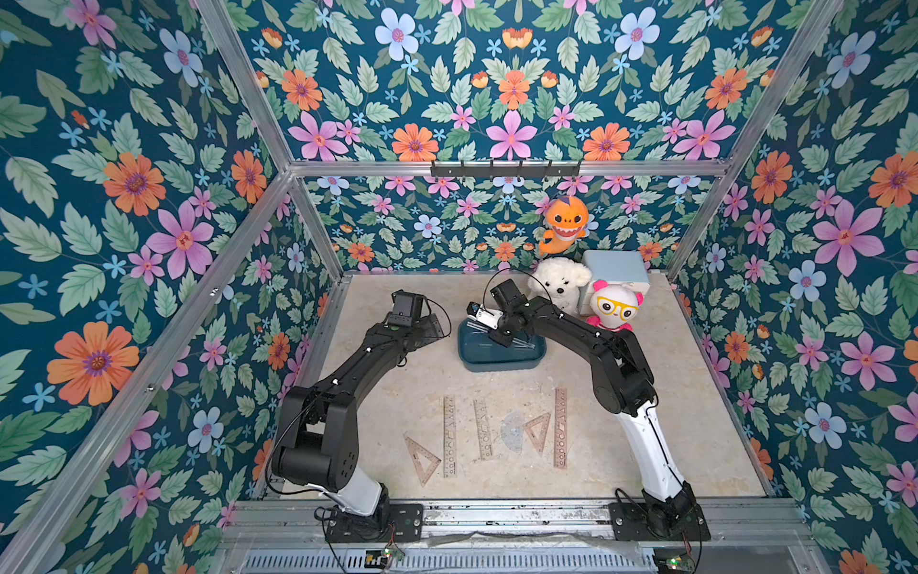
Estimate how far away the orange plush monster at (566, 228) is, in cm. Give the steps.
Real span ≈ 11.0 cm
Opposite edges: (548, 224), (585, 233)
Apparent span = √((585 − 548)² + (233 − 224)²) = 38 px
Focal length ≈ 350 px
Distance from the camera = focal length × real span ÷ apparent span = 350 × 11.0 ÷ 38 = 101.3 cm
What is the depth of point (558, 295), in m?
0.980
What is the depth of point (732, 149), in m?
0.922
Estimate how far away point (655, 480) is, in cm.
64.4
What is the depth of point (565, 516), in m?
0.765
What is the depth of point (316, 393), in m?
0.479
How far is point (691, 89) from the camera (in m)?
0.818
